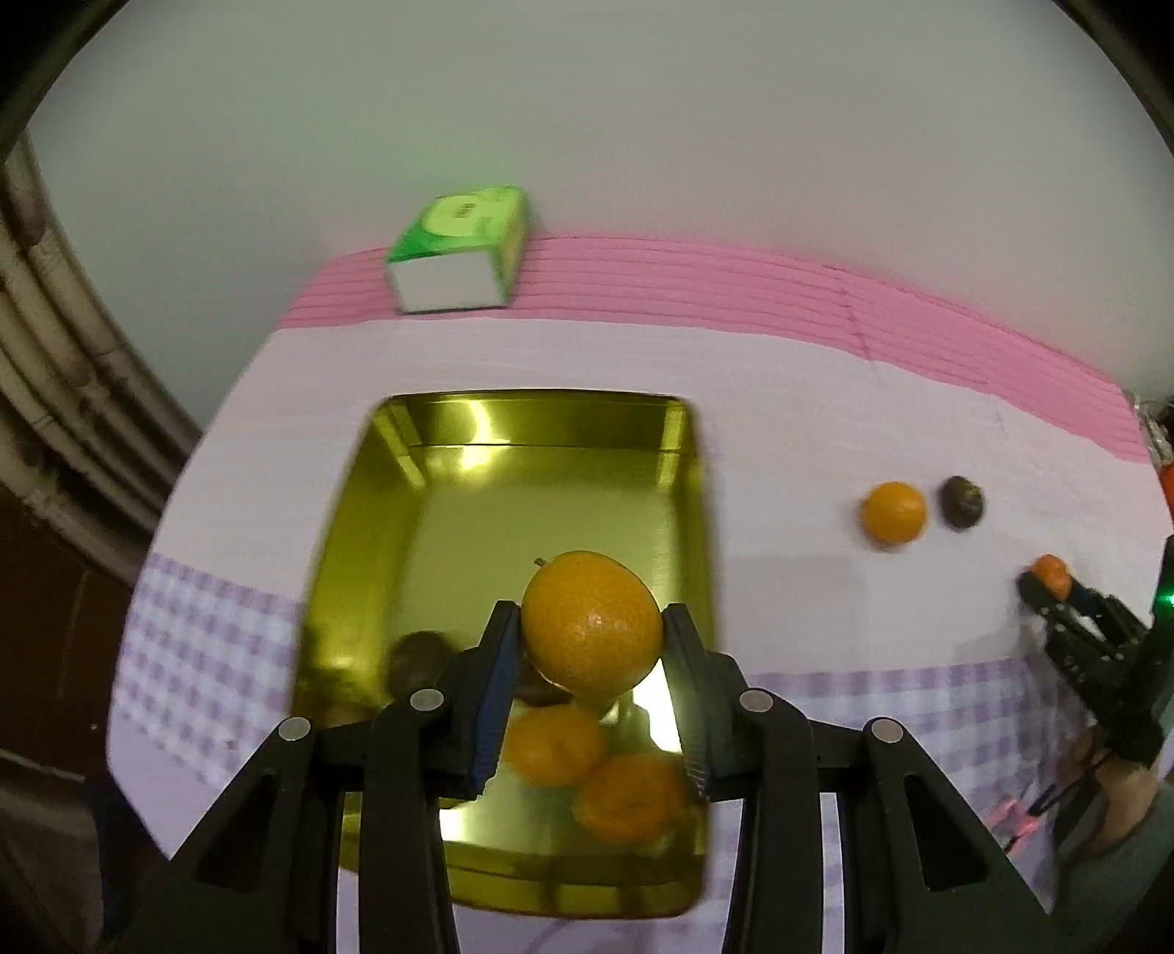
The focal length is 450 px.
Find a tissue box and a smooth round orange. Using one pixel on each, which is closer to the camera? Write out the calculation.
Tissue box: pixel (458, 256), depth ≈ 29.6 cm
Smooth round orange: pixel (593, 634), depth ≈ 10.2 cm
Comparison: 10.2 < 29.6
Answer: smooth round orange
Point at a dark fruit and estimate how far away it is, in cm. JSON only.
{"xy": [960, 498], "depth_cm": 21.9}
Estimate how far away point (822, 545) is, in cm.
22.9
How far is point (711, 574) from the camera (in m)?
0.17
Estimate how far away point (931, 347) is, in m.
0.32
